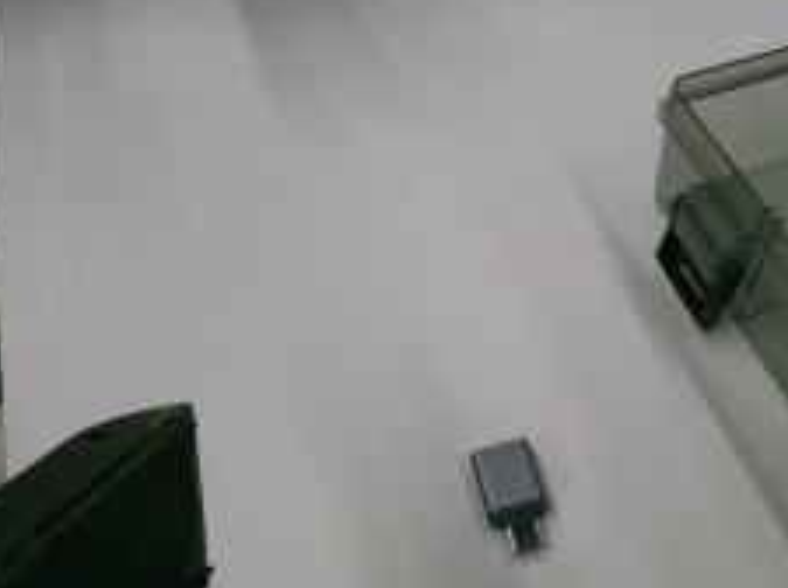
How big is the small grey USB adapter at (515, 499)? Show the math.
Actual span ≈ 2.5 cm
Edges: (500, 447), (530, 551)
Apparent span = sqrt((530 - 500)^2 + (551 - 447)^2) = 108 px
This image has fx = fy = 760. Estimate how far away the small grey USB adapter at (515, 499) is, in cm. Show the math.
Distance from the camera = focal length * actual span / apparent span = 760 * 2.5 / 108 = 17.6 cm
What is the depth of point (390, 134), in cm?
24.8
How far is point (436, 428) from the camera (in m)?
0.194
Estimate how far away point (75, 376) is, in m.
0.207
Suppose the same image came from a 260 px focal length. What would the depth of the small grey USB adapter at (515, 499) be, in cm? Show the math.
Distance from the camera = focal length * actual span / apparent span = 260 * 2.5 / 108 = 6.0 cm
